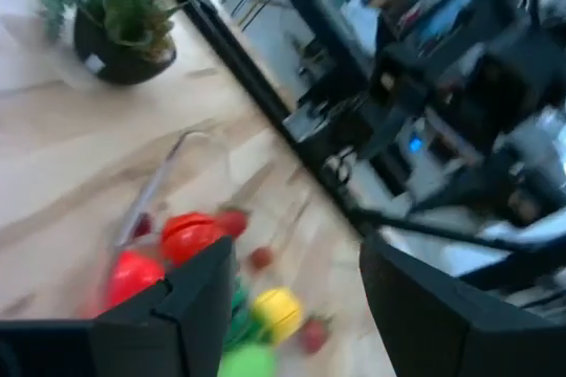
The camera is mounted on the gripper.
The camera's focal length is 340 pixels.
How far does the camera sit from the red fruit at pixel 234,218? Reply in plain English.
The red fruit at pixel 234,218 has a depth from the camera of 36.6 centimeters.
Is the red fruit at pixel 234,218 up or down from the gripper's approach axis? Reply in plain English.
For pointing at the red fruit at pixel 234,218, the required vertical shift in the end effector's frame is down.
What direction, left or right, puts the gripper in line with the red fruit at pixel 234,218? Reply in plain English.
Relative to the end effector, the red fruit at pixel 234,218 falls on the left.
